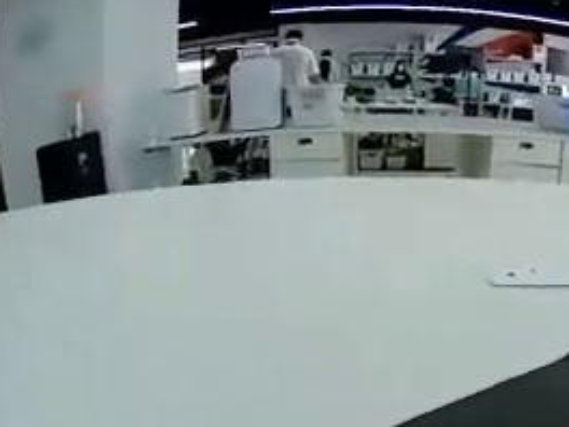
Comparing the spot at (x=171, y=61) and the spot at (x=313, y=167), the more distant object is the spot at (x=171, y=61).
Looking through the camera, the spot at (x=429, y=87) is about 5.89 m away.
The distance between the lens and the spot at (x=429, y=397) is 0.30 m.
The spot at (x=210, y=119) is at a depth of 2.61 m.
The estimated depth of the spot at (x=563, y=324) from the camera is 0.37 m.
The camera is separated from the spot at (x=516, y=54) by 5.87 m.
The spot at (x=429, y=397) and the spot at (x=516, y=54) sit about 6.88 m from each other.
